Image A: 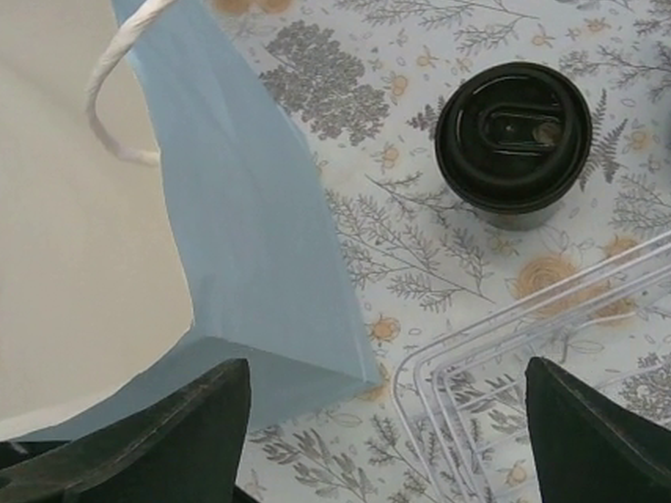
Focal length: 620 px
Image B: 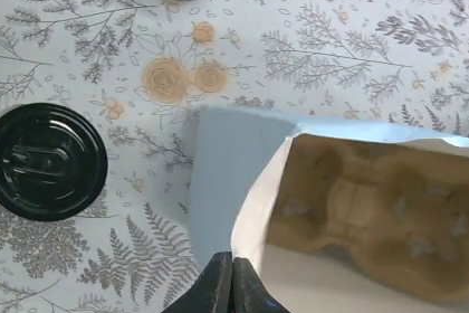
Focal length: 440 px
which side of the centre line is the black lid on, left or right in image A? Right.
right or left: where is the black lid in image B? Left.
